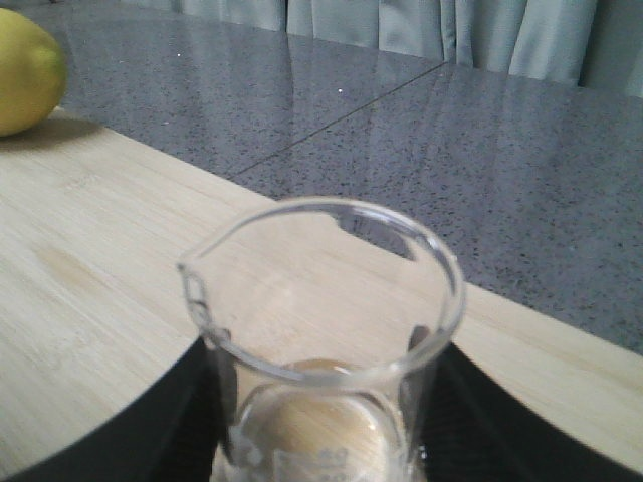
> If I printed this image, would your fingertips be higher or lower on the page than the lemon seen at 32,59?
Lower
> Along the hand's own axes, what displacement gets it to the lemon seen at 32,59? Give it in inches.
5.6 in left, 2.5 in up and 6.4 in forward
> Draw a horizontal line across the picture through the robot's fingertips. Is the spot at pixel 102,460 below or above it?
Below
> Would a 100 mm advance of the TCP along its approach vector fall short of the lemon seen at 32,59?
Yes
